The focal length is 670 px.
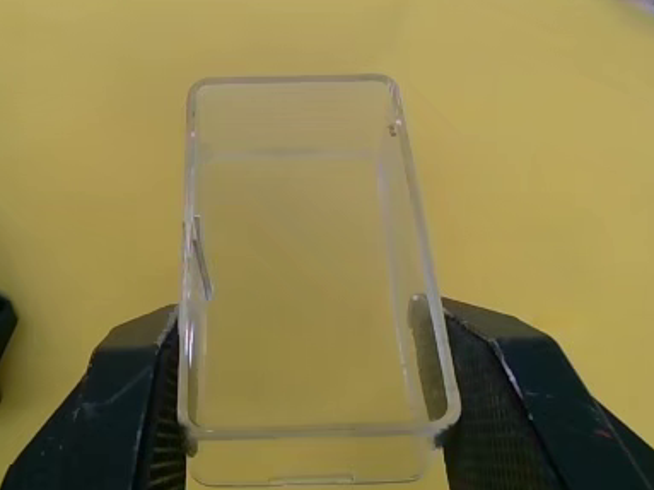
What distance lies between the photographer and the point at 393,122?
0.387 ft

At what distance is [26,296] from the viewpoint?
0.585 ft

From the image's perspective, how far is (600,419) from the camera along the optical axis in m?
0.067

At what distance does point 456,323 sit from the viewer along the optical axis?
0.283 feet

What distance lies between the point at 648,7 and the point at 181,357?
366 mm

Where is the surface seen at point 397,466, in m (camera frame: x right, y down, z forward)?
(0.009, 0.029, 0.087)

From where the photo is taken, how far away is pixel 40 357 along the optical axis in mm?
168

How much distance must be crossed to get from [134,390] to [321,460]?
26 millimetres

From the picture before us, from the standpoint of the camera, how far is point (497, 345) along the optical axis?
2.98 inches

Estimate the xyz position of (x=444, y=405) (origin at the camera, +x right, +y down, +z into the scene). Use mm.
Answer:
(14, 19, 81)

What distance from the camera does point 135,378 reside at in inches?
2.73

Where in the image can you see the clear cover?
[315, 275]

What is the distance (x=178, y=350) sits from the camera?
3.21 inches
